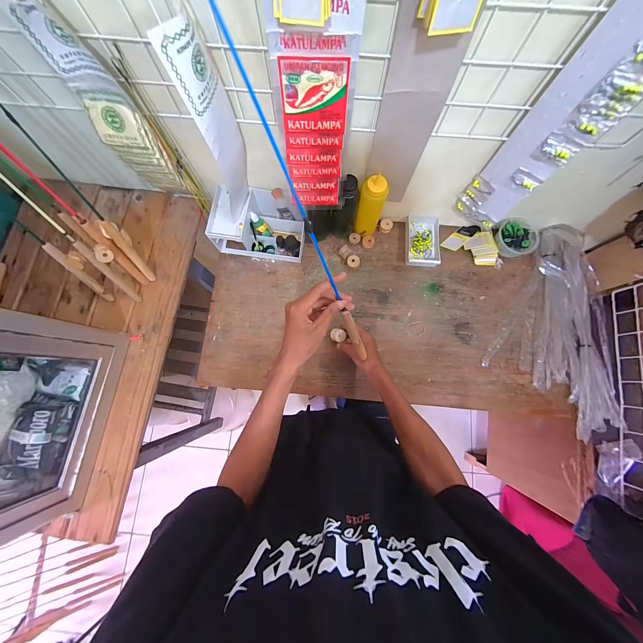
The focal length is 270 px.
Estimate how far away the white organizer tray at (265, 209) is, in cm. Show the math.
Edges: (205, 230), (304, 230)
True size ≈ 26.4 cm
Size in the image = 304 − 205 = 99 px
Depth = focal length × true size ÷ size in the image = 270 × 26.4 ÷ 99 = 72.0 cm
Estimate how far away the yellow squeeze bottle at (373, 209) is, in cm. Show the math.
Edges: (378, 173), (365, 236)
True size ≈ 15.9 cm
Size in the image = √((378 − 365)² + (236 − 173)²) = 64 px
Depth = focal length × true size ÷ size in the image = 270 × 15.9 ÷ 64 = 67.1 cm
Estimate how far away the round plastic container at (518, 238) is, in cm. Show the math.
Edges: (493, 236), (539, 236)
True size ≈ 12.2 cm
Size in the image = 539 − 493 = 46 px
Depth = focal length × true size ÷ size in the image = 270 × 12.2 ÷ 46 = 71.6 cm
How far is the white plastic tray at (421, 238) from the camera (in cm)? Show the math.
Edges: (423, 216), (423, 266)
True size ≈ 14.0 cm
Size in the image = 266 − 216 = 50 px
Depth = focal length × true size ÷ size in the image = 270 × 14.0 ÷ 50 = 75.6 cm
